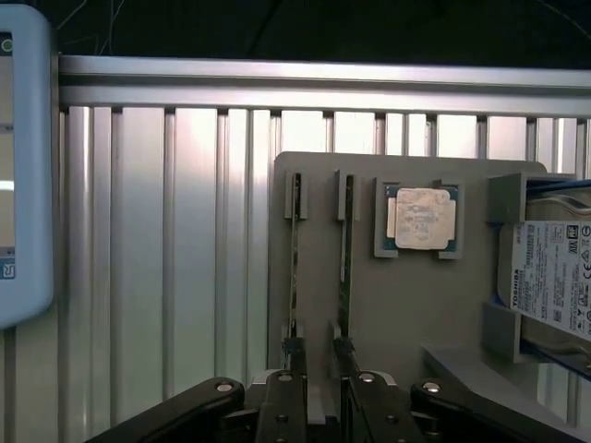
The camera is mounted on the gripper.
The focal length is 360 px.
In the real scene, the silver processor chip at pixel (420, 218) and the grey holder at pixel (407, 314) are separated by 7.3 cm, point to point.
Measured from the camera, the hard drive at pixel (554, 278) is 20.9 cm away.
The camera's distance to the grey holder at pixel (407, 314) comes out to 27.1 cm.
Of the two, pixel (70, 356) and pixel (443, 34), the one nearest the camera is pixel (70, 356).
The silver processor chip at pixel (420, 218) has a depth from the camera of 25.7 cm.
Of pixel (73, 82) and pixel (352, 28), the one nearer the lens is pixel (73, 82).
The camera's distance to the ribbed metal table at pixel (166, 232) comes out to 27.2 cm.
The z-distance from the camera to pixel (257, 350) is 27.4 cm.
